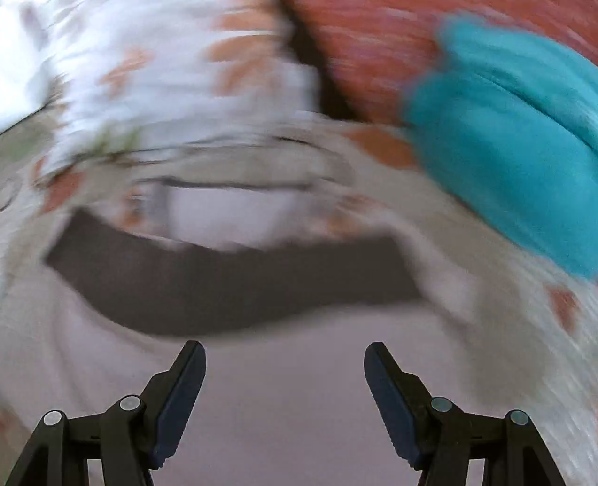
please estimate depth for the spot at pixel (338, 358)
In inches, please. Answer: 7.3 inches from the camera.
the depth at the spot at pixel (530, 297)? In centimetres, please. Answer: 20.9 centimetres or so.
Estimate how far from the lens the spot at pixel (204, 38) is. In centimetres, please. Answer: Around 25.6 centimetres.
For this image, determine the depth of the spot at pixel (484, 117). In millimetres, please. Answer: About 211 millimetres.
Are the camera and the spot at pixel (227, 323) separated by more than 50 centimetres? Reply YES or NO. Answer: NO
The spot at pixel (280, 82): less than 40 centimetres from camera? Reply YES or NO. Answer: YES
